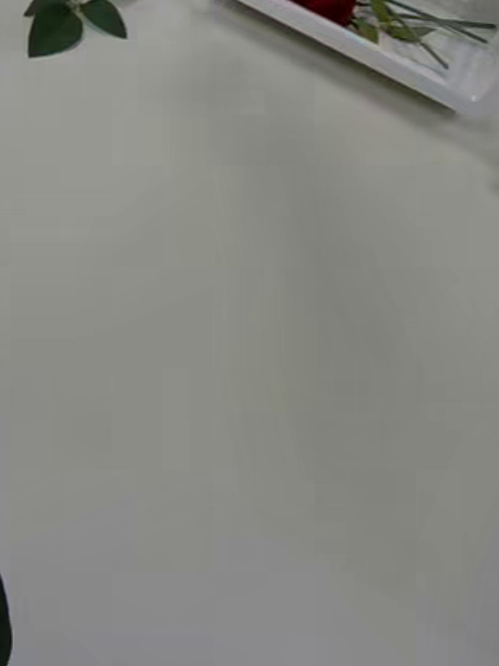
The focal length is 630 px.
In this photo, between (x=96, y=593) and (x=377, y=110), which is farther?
(x=377, y=110)

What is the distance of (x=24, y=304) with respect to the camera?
43.1 centimetres

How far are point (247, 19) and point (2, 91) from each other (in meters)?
0.289

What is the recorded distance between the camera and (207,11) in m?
0.652

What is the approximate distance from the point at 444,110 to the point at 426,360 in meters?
0.334

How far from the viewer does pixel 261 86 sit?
609 mm

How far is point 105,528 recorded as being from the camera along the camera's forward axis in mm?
375

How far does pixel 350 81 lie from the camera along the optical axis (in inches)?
25.66

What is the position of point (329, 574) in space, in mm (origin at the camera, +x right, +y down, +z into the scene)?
(49, 146, 391)

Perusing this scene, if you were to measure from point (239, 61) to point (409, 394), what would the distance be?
38.4cm

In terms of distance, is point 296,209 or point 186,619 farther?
point 296,209

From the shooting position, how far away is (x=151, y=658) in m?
0.349

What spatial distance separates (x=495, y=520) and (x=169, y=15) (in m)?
0.566

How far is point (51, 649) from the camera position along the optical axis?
34.1 centimetres

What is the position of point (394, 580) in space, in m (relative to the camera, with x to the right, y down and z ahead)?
(0.091, 0.153, 0.399)

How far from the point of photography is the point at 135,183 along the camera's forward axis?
50.7 cm

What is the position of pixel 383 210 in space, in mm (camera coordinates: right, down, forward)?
(124, -113, 562)

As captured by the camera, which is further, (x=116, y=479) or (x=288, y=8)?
(x=288, y=8)

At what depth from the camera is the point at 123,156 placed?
0.518 m

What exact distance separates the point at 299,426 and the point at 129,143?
28.0 centimetres

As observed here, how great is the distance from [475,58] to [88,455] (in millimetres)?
666
